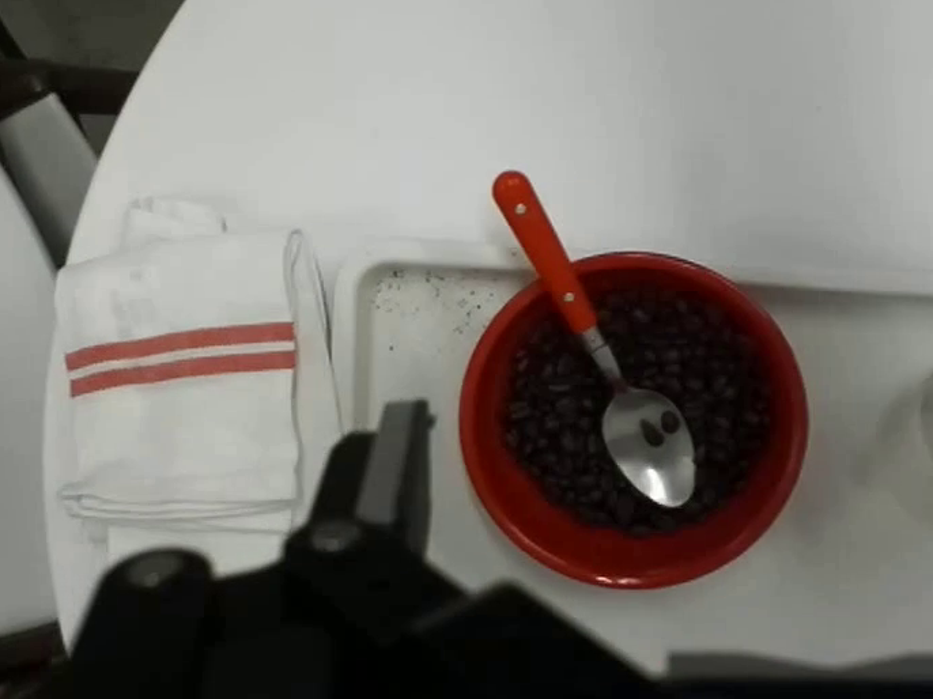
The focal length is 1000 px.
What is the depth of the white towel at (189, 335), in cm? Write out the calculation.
Actual span ≈ 17.1 cm
Edge pixels: (184, 529), (194, 203)
Apparent span = √((194 − 184)² + (529 − 203)²) = 326 px
Distance = focal length × actual span / apparent span = 1000 × 17.1 / 326 = 52.5 cm
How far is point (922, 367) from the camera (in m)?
0.507
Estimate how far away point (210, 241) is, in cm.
51.5
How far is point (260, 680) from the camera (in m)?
0.112
